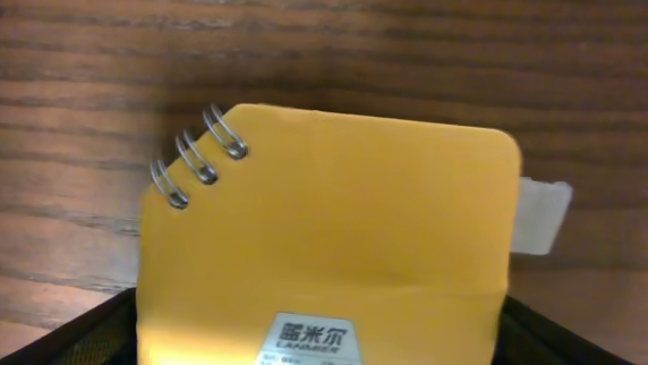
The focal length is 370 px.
Could you work out the distance between the yellow spiral notepad at (335, 227) and the spot at pixel (581, 109)? A rough figure will do. Don't use digits. -> sixty-eight millimetres
camera to the spot at pixel (535, 287) distance pls
A rough figure will do. Don't use digits. -> ninety-nine millimetres
How far is the spot at pixel (252, 102) from where the picture was taken? A rough figure will do. Don't use digits. -> ninety millimetres
How far off is the yellow spiral notepad at (335, 227) from whoever took this picture? A rough figure will do. Don't use digits. -> seventy-seven millimetres
the depth at the spot at pixel (193, 91)? A rough figure will do. Don't use digits. -> ninety millimetres
